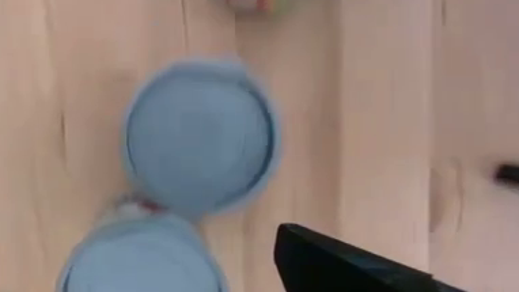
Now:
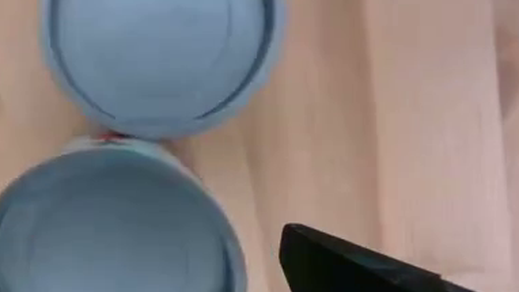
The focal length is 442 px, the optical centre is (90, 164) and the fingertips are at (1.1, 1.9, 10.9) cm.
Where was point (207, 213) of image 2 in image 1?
[211, 270]
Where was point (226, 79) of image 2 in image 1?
[237, 180]
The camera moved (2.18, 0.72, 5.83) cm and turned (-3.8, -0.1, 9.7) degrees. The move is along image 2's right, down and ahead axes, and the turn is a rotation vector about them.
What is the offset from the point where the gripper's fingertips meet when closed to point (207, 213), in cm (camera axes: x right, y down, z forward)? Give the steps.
Match in image 1: (211, 270)
Lens distortion: small, but there's too little parallax to triangulate reliably
Depth ≈ 9.7 cm
Right of the camera = (x - centre x) * depth / focal length = (207 - 90) * 9.7 / 442 = 2.6 cm
Down from the camera = (y - centre y) * depth / focal length = (213 - 164) * 9.7 / 442 = 1.1 cm
Offset = (right, down, depth) - fingertips = (2.6, 1.1, 9.7) - (1.1, 1.9, 10.9) = (1.5, -0.8, -1.2) cm
Between the fingers? maybe
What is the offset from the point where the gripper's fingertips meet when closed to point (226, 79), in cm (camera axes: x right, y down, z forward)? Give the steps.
Match in image 1: (237, 180)
Lens distortion: small
Without the rotation = (237, 180) rotated by (3.8, 0.1, -9.7) degrees = (236, 126)
Parallax in y = 126 - 79 = 47 px
Pixels from centre = 126 - 164 = -38 px
Depth = (focal length * move down - pixels from centre * move ahead) / parallax = (442 * 0.72 - (-38) * 5.83) / 47 = (318.24 - (-221.54)) / 47 = 539.78 / 47 = 11.5 cm
Right of the camera = (x - centre x) * depth / focal length = (226 - 90) * 11.5 / 442 = 3.5 cm
Down from the camera = (y - centre y) * depth / focal length = (79 - 164) * 11.5 / 442 = -2.2 cm
Offset = (right, down, depth) - fingertips = (3.5, -2.2, 11.5) - (1.1, 1.9, 10.9) = (2.4, -4.1, 0.6) cm
Between the fingers? no
